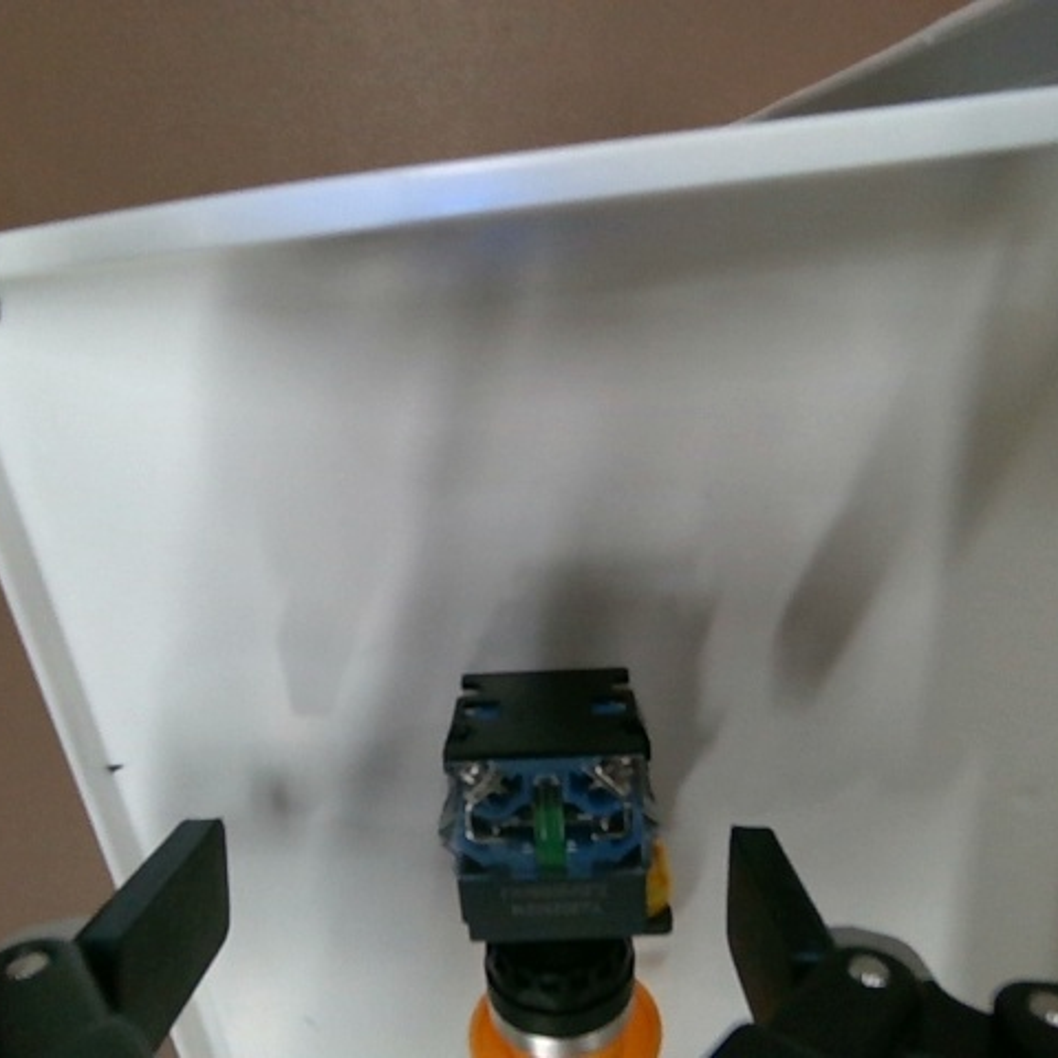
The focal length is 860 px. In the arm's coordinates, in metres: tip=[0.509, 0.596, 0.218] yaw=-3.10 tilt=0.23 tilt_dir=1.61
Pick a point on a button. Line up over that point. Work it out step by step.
Button: pixel (554, 871)
Spot straight below the gripper: (484, 843)
Gap right in the picture: about 0.012 m
Gap up in the picture: about 0.009 m, after correcting for the viewing angle (in raw pixels, the point is below the landing spot)
Picture right, in the arm's axes = (cos(yaw), sin(yaw)) = (cos(-3.10), sin(-3.10)) = (-0.999, -0.042)
Picture up, in the arm's axes = (-sin(yaw), cos(yaw)) = (0.042, -0.999)
Move = gap right * picture right + gap up * picture up = 0.012 * (-0.999, -0.042) + 0.009 * (0.042, -0.999) = (-0.012, -0.009) m
New position = tip + move = (0.509, 0.596) + (-0.012, -0.009) = (0.497, 0.587) m
Distance to move = sqrt((-0.012)^2 + (-0.009)^2) = 0.015 m
Lined up already (within 0.02 m)? 0.015 < 0.02, so yes
